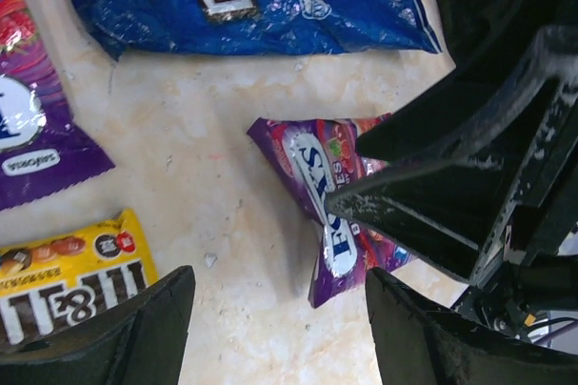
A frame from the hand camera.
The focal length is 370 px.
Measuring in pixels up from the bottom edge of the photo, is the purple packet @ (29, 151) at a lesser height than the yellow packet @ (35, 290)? No
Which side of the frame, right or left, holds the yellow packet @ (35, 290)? Left
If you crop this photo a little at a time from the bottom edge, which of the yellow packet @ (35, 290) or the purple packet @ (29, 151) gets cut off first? The yellow packet
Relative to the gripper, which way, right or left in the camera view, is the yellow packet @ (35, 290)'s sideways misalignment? Left
